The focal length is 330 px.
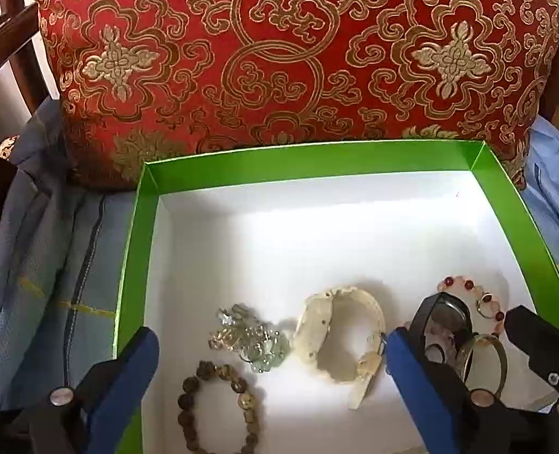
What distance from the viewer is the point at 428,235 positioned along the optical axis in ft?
0.85

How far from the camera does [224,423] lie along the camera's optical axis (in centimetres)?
18.3

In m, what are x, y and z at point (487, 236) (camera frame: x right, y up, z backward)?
(0.177, -0.006, -0.241)

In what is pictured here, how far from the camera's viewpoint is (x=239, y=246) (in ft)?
0.85

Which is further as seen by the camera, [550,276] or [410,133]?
[410,133]

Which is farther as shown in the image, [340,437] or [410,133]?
[410,133]

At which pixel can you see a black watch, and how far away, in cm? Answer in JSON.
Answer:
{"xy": [446, 317], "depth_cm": 20.6}

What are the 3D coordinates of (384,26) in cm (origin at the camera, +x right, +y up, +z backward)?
(6.4, 12.1, -16.5)

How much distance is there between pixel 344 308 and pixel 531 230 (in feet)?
0.50

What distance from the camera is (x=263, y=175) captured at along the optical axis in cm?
24.3

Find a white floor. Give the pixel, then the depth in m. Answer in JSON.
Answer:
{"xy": [217, 254], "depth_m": 0.256}

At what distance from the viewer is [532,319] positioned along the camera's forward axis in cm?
10.1

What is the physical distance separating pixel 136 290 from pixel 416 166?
0.742 ft

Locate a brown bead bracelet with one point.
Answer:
[217, 416]

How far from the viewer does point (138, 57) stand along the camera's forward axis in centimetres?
18.1

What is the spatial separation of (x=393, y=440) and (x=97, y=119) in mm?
312

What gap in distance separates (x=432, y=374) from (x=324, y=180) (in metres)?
0.19

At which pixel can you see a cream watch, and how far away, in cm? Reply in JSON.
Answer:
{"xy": [341, 336], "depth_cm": 21.6}

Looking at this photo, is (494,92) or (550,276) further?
(494,92)

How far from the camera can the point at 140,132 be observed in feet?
0.74

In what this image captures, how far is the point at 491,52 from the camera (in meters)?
0.17

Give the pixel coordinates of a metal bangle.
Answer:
[484, 365]
